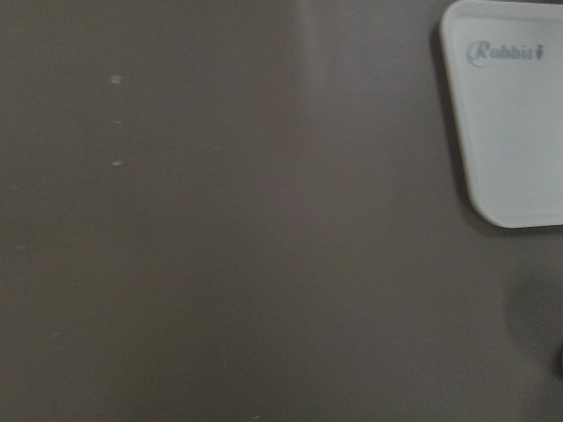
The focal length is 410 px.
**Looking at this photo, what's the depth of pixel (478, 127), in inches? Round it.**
15 inches

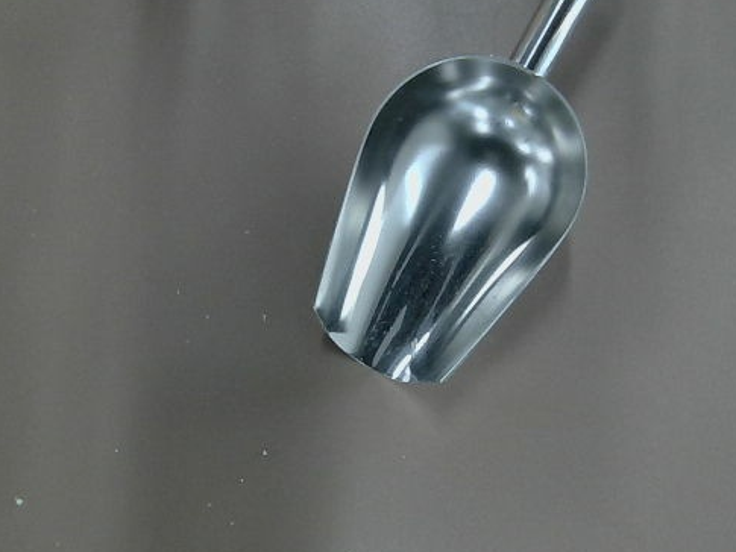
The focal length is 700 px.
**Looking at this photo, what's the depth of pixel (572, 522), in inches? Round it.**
12 inches

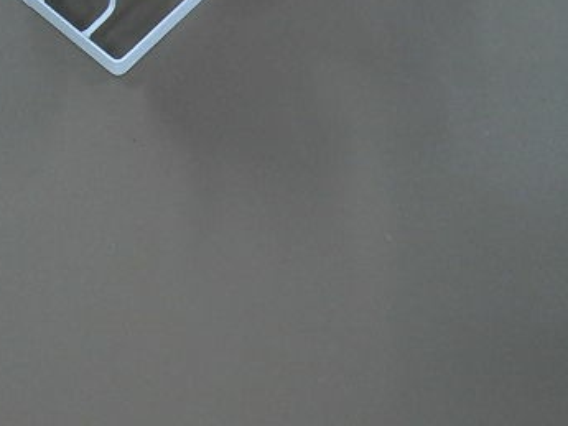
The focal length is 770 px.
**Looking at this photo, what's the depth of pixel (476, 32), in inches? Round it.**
19 inches

